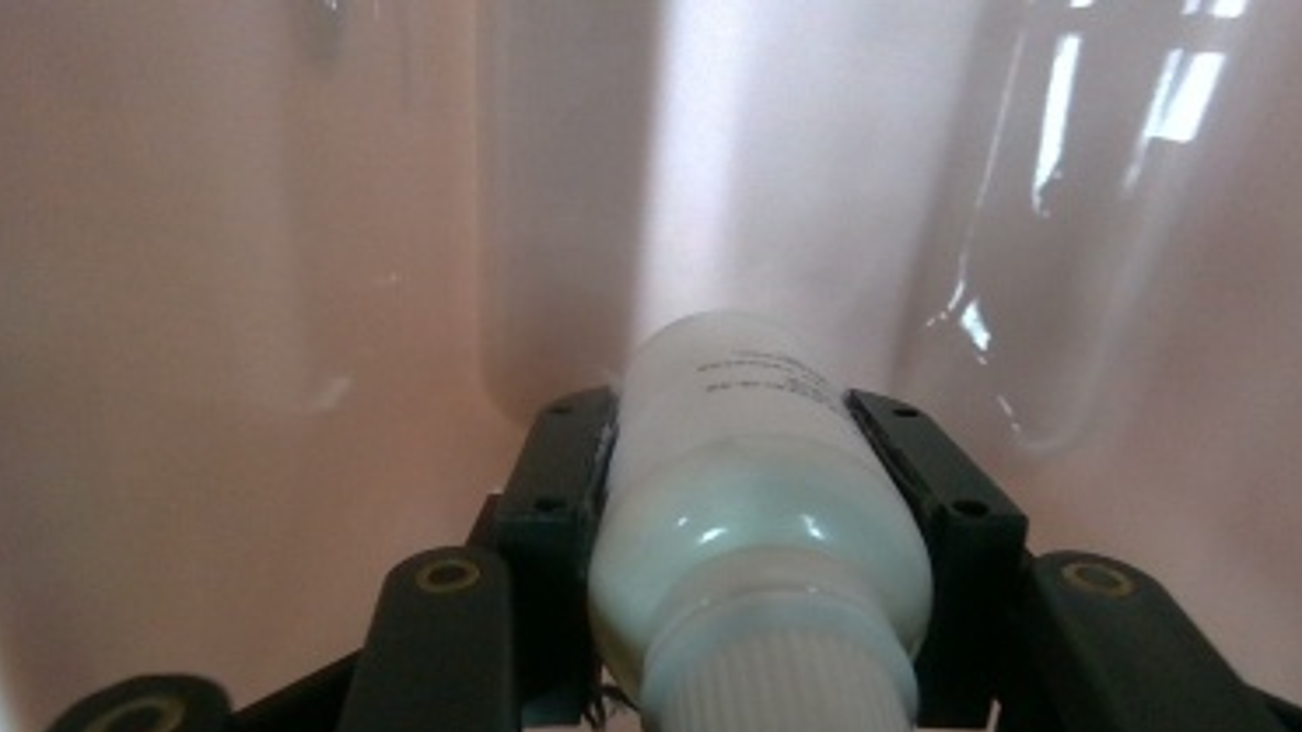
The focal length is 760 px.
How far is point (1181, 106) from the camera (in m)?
0.145
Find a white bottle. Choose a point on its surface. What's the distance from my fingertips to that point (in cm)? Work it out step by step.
Where the fingertips would meet: pixel (709, 464), depth ≈ 11.2 cm
White bottle: pixel (761, 562), depth ≈ 6.5 cm
Ahead = object depth − fingertip depth = 6.5 − 11.2 = -4.7 cm
Right of the fingertips ≈ 0.1 cm
Down from the fingertips ≈ 0.6 cm
Distance = √(ahead² + right² + down²) = √((-4.7)² + 0.1² + 0.6²) = 4.7 cm
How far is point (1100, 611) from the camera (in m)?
0.064
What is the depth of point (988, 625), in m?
0.075
